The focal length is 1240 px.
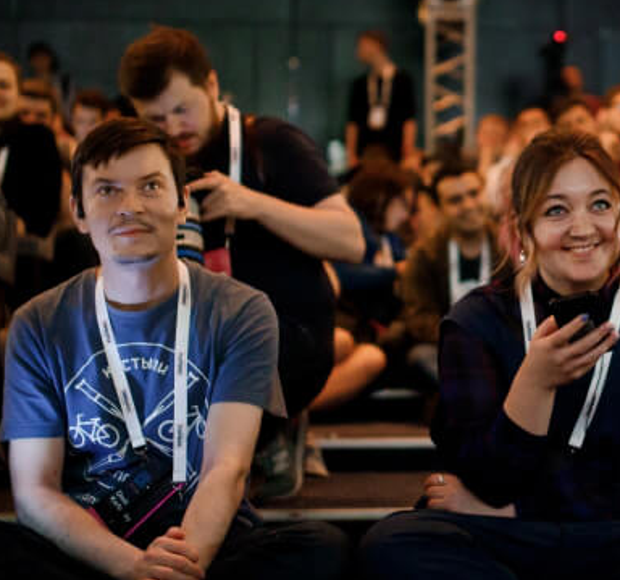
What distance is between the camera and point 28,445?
1.85 m

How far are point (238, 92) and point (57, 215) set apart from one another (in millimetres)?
4440

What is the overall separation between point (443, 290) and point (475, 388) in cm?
202

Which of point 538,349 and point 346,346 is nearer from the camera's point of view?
point 538,349

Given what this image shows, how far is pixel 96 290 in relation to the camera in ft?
6.40

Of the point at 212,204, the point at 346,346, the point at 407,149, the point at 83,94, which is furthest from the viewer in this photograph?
the point at 407,149

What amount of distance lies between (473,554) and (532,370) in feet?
0.87

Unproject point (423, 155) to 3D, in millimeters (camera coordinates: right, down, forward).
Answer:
(606, -713, 6563)

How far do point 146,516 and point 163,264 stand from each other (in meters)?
0.37

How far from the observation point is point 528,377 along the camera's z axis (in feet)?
5.77

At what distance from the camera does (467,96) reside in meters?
7.76

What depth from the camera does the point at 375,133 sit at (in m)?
7.25

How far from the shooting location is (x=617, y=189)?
1870 mm

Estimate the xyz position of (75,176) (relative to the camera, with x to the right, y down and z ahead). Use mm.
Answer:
(-369, -178, 1952)

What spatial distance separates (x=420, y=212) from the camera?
4885mm

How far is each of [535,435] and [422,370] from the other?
5.99 ft

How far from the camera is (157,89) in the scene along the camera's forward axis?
237cm

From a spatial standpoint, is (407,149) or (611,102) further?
(407,149)

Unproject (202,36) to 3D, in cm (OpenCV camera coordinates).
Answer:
(-71, -167, 808)

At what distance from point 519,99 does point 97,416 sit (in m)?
6.79

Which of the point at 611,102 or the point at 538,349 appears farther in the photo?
the point at 611,102

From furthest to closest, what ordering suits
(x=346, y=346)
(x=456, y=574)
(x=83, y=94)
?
(x=83, y=94), (x=346, y=346), (x=456, y=574)

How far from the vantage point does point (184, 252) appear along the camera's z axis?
2259 millimetres
